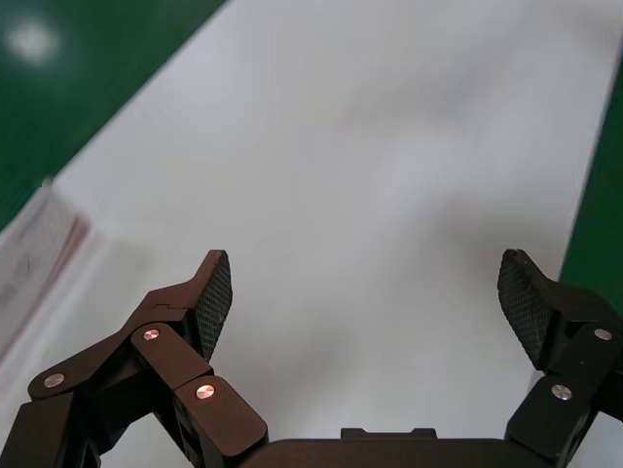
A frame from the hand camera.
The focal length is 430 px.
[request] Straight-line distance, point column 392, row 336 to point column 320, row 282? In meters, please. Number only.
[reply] 0.100
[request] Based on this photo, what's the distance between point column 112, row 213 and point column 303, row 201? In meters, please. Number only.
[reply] 0.217
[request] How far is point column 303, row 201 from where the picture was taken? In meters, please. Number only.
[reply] 0.514
